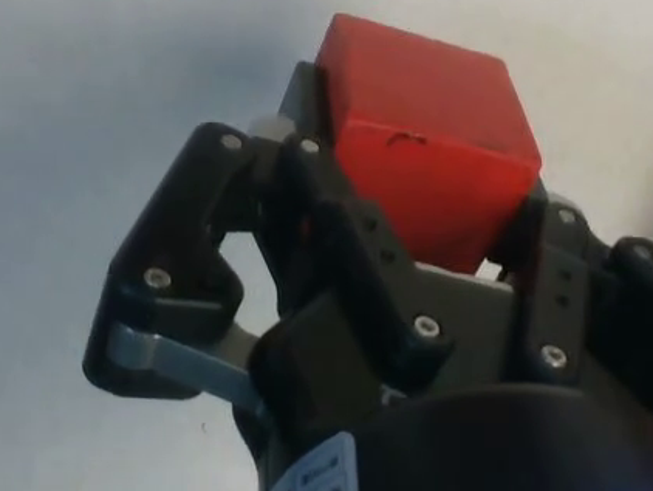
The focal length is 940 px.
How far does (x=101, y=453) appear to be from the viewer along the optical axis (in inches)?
19.35

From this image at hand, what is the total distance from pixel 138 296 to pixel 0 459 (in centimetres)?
38.3

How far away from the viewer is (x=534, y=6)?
1.123ft

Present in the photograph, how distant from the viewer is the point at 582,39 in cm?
35.2

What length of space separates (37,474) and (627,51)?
360mm

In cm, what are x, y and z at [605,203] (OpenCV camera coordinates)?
(11.7, -1.7, 40.2)

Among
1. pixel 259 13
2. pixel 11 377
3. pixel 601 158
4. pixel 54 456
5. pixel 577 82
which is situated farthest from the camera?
pixel 54 456

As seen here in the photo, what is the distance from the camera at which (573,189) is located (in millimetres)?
397

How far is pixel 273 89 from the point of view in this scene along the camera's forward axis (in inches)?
14.04

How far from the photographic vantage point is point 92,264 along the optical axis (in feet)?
1.34

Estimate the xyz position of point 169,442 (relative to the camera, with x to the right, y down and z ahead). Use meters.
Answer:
(-0.082, 0.103, 0.489)

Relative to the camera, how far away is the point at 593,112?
373mm

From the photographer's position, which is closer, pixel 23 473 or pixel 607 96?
pixel 607 96

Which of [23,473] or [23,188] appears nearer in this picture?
[23,188]

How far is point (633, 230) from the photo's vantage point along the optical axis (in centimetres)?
41.2

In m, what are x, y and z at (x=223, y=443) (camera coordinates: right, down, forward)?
(-0.054, 0.104, 0.492)

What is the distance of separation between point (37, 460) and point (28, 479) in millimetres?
17

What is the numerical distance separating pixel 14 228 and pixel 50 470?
0.547 ft

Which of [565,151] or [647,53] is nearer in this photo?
[647,53]

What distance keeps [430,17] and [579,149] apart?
87 millimetres

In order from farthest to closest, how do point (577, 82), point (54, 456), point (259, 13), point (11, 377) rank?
1. point (54, 456)
2. point (11, 377)
3. point (577, 82)
4. point (259, 13)

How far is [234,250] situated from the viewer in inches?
16.04
